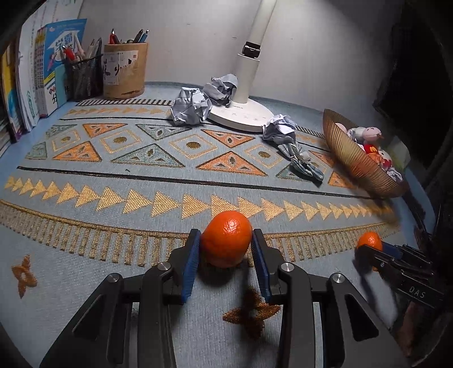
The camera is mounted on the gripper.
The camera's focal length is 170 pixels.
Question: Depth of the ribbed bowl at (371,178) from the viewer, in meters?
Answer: About 0.212 m.

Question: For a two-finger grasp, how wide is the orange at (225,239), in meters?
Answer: About 0.030 m.

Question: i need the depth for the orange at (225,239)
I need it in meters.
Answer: About 0.101 m.

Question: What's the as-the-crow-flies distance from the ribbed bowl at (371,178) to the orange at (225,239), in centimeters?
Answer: About 27.3 cm.

